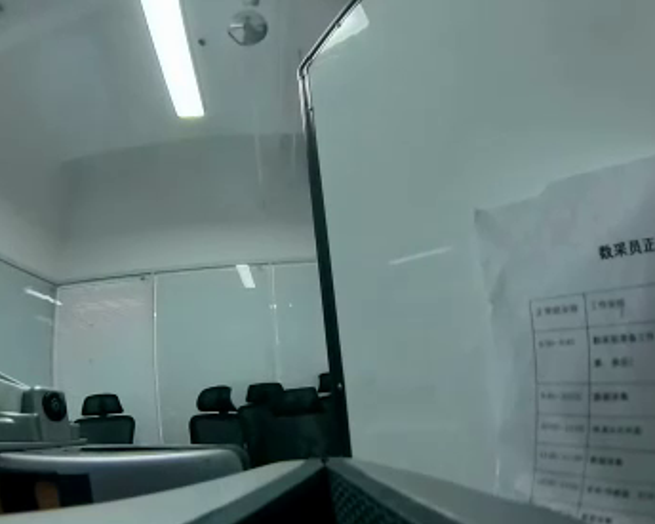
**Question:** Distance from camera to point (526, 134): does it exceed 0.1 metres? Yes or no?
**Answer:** yes

